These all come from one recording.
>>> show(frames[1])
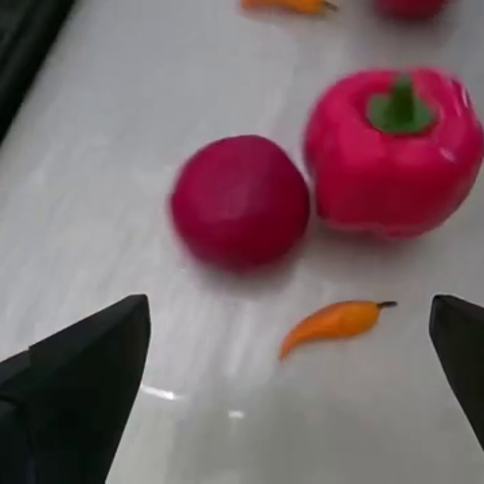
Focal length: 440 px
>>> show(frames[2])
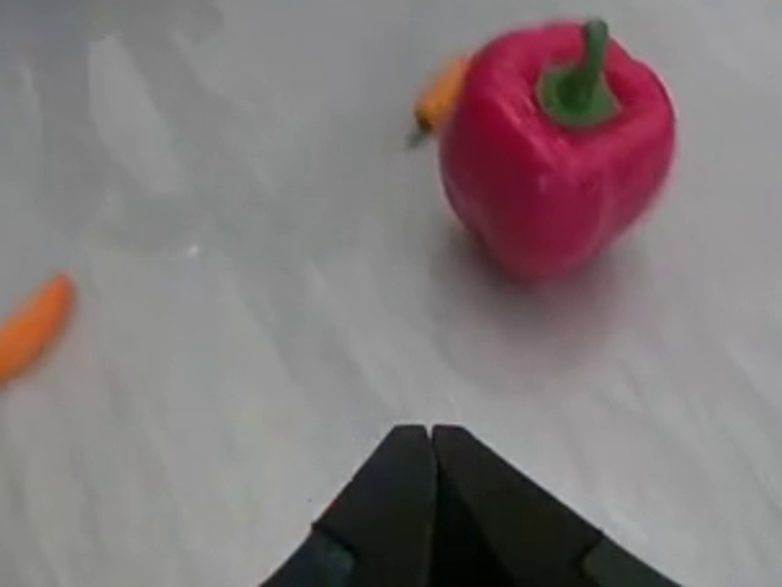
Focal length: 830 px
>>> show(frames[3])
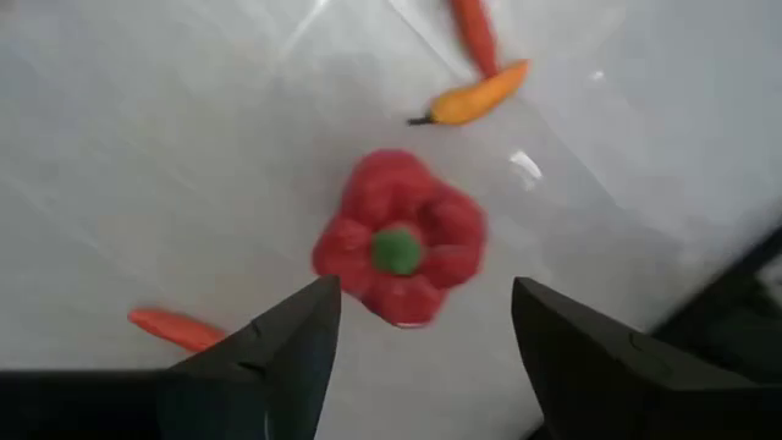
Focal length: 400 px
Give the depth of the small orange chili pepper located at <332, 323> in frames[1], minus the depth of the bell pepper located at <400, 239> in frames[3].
5.8 cm

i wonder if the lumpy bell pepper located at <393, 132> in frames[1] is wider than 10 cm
no

